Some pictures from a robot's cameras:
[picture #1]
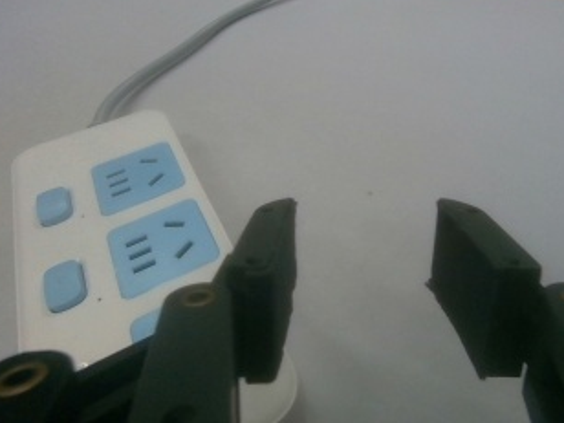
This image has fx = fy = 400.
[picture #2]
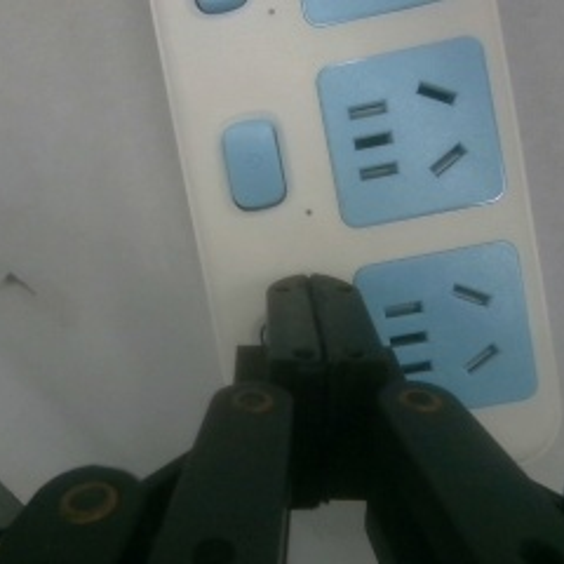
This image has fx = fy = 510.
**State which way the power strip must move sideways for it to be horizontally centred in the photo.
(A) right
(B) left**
(B) left

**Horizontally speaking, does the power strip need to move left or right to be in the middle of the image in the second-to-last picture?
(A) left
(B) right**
(B) right

